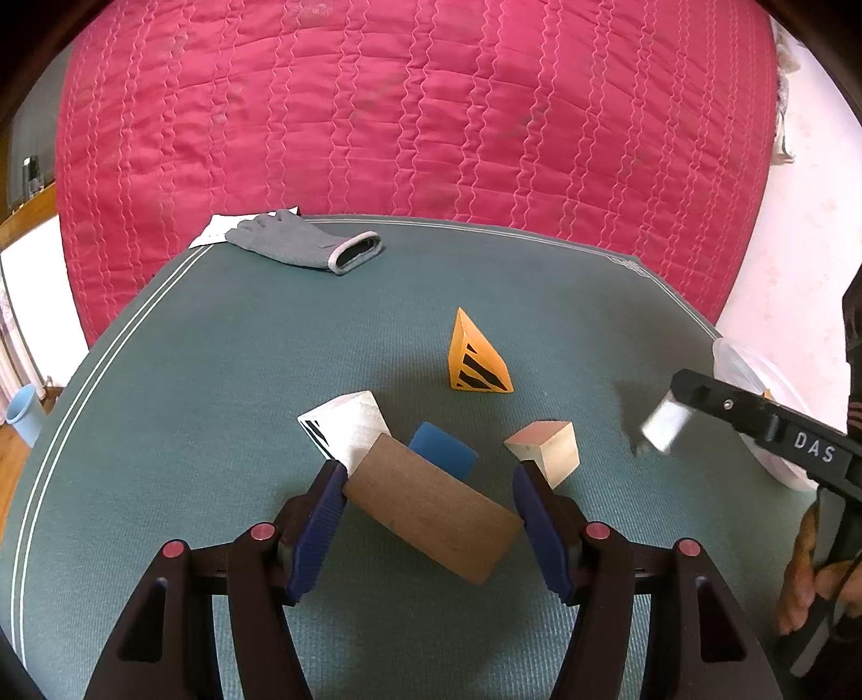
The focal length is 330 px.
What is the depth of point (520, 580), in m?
0.12
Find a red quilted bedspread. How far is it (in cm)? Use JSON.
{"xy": [404, 108], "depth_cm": 36.4}
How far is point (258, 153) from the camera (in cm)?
35.9
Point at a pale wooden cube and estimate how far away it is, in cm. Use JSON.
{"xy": [547, 450], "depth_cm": 15.8}
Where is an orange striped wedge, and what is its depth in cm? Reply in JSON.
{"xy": [477, 358], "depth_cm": 18.9}
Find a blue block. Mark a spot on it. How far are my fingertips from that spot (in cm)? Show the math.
Where the fingertips would meet: pixel (432, 465), depth ~ 13.1 cm
Blue block: pixel (445, 450), depth ~ 14.2 cm
Ahead = object depth - fingertip depth = 14.2 - 13.1 = 1.1 cm
Right of the fingertips ~ 0.5 cm
Down from the fingertips ~ -0.3 cm
Distance = sqrt(ahead**2 + right**2 + down**2) = sqrt(1.1**2 + 0.5**2 + (-0.3)**2) = 1.2 cm
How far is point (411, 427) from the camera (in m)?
0.18
